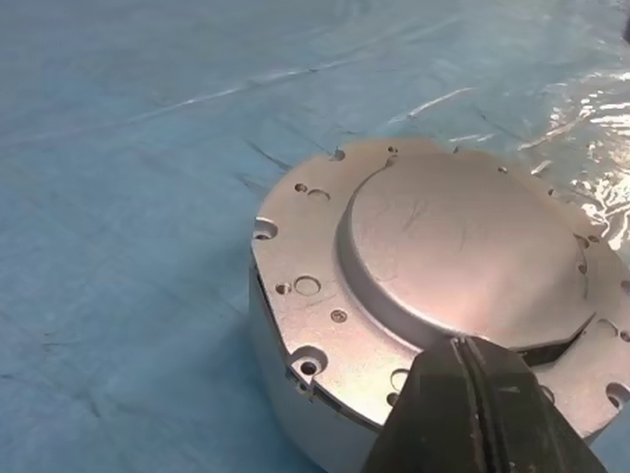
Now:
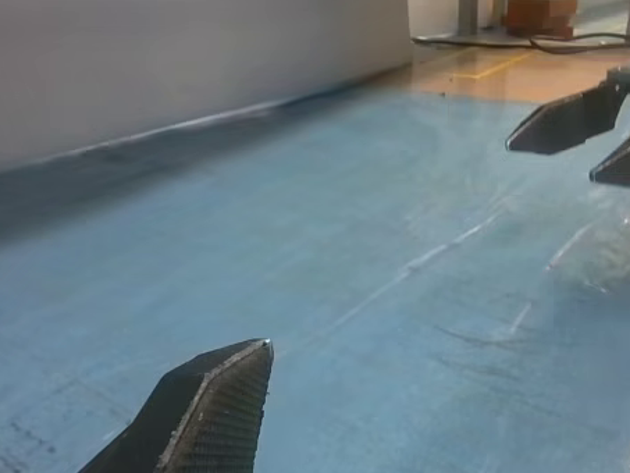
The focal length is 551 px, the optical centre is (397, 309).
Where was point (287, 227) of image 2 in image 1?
[120, 7]
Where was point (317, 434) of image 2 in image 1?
[55, 226]
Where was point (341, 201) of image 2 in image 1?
out of view
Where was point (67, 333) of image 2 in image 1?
out of view
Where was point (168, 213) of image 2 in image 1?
out of view
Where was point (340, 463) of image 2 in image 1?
[69, 261]
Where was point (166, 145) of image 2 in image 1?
out of view
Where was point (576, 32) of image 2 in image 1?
out of view
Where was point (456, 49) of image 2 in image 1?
out of view
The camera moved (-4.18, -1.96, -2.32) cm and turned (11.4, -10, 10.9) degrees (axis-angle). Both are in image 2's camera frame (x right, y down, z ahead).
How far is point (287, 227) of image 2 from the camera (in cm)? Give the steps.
Same point in image 1: (120, 7)
Lens distortion: too large to triangulate
Depth by eye ≈ 34.9 cm
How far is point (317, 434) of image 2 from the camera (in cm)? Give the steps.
Same point in image 1: (55, 226)
Lens distortion: small
With the camera's turn undone = (55, 226) rotated by (-11.4, 10, -10.9) degrees = (177, 390)
Shift in x = 177 − 317 = -140 px
Pixels from centre = 177 − 397 = -220 px
Depth = (focal length × move right − pixels from centre × move ahead) / shift = (551 × (-4.18) − (-220) × (-2.32)) / (-140) = (-2303.18 − 510.4) / (-140) = -2813.58 / (-140) = 20.1 cm
